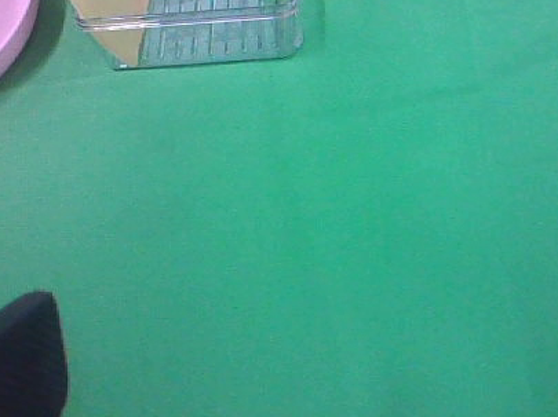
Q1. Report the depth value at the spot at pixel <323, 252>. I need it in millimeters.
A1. 361 mm.

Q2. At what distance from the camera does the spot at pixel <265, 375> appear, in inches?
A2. 13.2 in.

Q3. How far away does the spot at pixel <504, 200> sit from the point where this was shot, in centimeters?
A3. 36.4 cm.

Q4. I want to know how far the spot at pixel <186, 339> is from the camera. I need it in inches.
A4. 13.7 in.

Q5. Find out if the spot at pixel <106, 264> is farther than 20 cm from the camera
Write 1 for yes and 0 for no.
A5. 1

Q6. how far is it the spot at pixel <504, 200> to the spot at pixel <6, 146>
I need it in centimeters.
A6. 28.9 cm.

